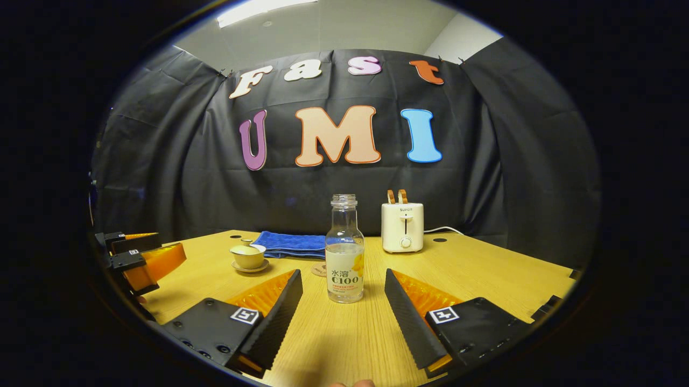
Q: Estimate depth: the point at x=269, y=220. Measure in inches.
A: 30.1
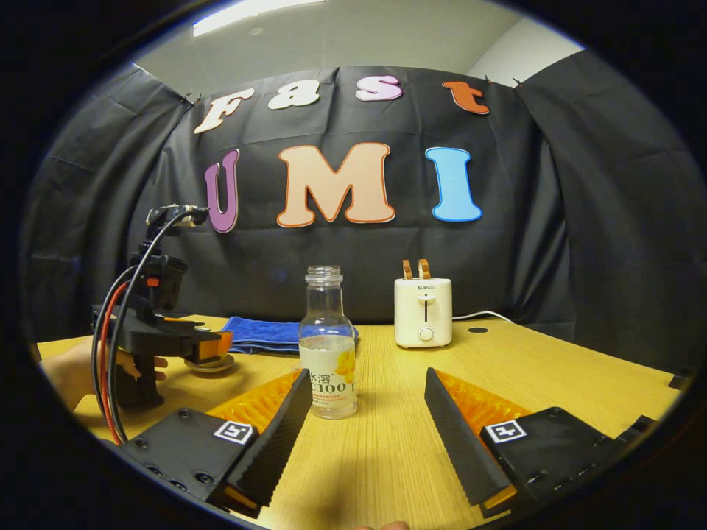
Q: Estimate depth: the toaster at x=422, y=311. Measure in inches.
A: 17.7
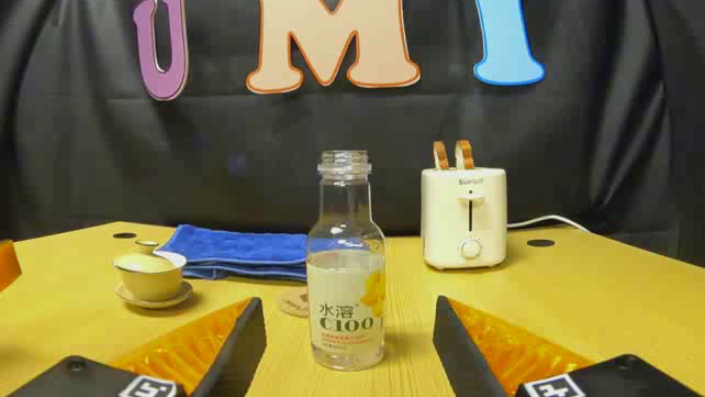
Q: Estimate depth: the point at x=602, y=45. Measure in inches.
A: 22.7
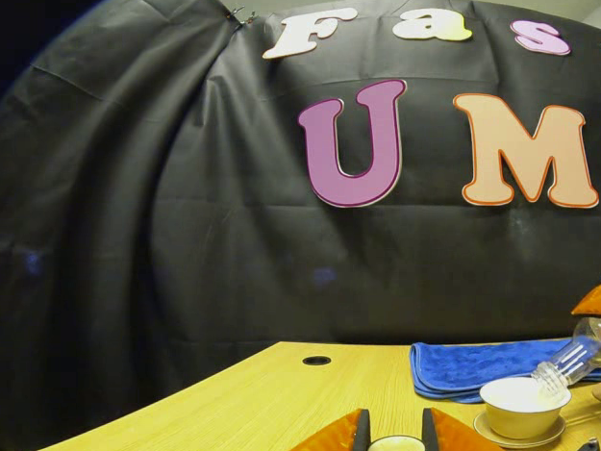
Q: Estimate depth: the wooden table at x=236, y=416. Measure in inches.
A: 11.3
